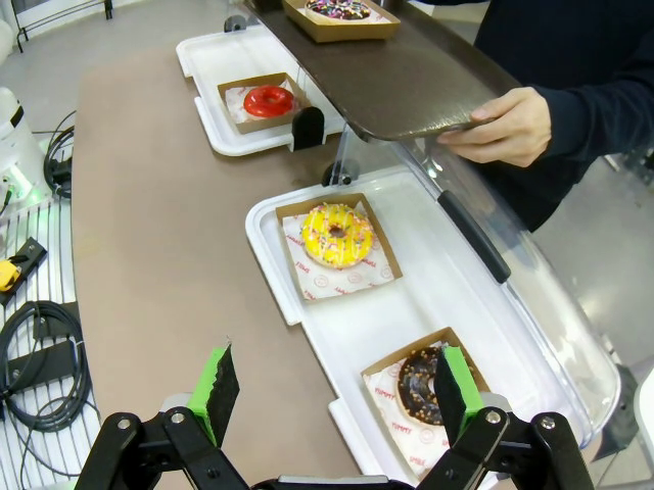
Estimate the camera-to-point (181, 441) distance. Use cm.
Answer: roughly 8.0 centimeters
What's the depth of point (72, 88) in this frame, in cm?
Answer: roughly 198.5 centimeters
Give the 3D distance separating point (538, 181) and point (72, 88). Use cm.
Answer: roughly 279.7 centimeters
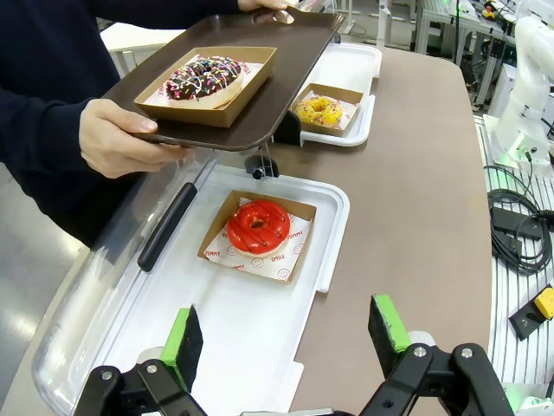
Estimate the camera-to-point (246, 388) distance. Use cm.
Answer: roughly 34.3 centimeters
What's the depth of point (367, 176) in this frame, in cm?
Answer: roughly 54.2 centimeters
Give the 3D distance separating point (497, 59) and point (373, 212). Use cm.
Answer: roughly 205.5 centimeters
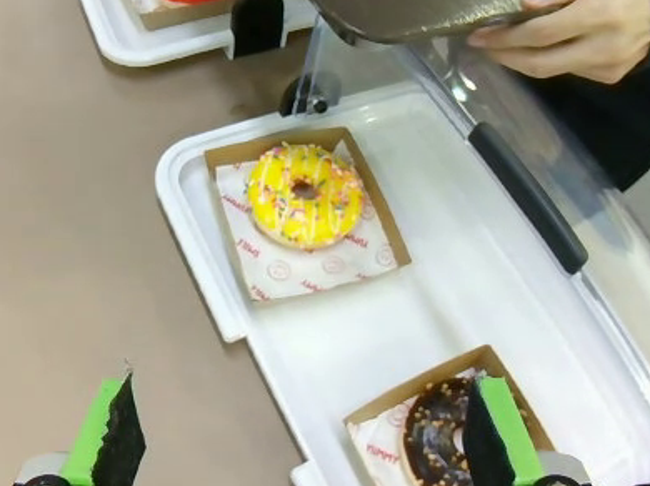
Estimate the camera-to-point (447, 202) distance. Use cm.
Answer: roughly 52.9 centimeters
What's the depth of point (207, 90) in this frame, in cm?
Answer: roughly 55.9 centimeters
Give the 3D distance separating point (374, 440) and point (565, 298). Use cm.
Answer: roughly 21.7 centimeters
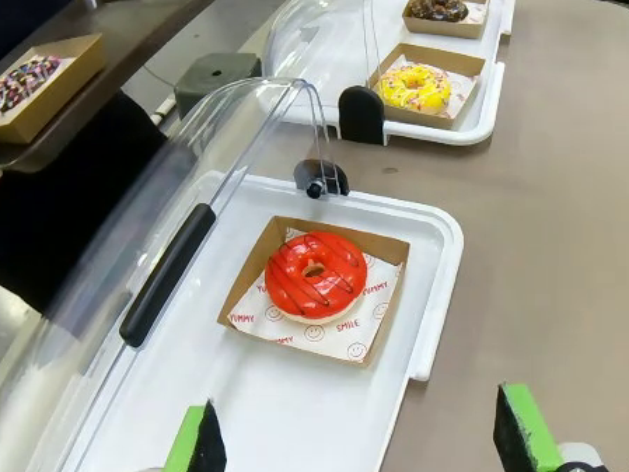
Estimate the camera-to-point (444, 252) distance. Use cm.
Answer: roughly 46.2 centimeters
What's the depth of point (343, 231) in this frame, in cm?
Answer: roughly 48.5 centimeters
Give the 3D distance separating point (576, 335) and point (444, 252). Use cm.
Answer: roughly 14.8 centimeters
